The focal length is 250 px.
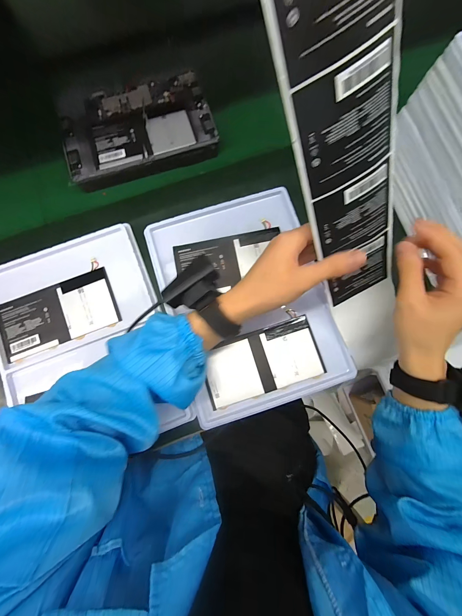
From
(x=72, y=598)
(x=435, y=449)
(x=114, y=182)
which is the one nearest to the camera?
(x=72, y=598)

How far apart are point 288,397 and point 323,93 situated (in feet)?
1.103

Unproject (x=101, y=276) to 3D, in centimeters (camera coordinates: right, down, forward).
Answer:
(-20.4, -5.0, 38.7)

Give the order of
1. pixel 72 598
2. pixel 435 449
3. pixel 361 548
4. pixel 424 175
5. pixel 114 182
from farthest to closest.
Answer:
pixel 114 182 → pixel 424 175 → pixel 361 548 → pixel 435 449 → pixel 72 598

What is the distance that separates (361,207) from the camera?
24.0 cm

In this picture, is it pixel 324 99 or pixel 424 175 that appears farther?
pixel 424 175

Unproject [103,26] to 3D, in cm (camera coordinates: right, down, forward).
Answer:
(-34.9, -77.4, 67.4)

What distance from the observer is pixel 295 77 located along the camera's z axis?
0.520 feet

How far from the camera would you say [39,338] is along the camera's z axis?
0.370 m

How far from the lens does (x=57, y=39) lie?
63.0 centimetres

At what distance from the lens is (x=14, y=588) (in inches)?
6.13

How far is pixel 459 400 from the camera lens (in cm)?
25.9

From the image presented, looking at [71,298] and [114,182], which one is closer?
[71,298]

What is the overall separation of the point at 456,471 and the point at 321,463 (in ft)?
0.840

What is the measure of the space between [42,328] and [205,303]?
28.1 cm

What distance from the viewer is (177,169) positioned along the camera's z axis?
434 mm

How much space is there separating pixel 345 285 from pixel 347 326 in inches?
3.76

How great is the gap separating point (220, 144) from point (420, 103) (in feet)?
0.975

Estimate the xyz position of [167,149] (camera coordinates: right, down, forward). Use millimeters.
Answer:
(-107, -269, 416)

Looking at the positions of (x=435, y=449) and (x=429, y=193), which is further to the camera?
(x=429, y=193)

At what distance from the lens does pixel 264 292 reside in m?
0.257

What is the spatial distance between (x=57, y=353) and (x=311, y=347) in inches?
15.02

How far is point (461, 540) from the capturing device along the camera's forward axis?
246 millimetres
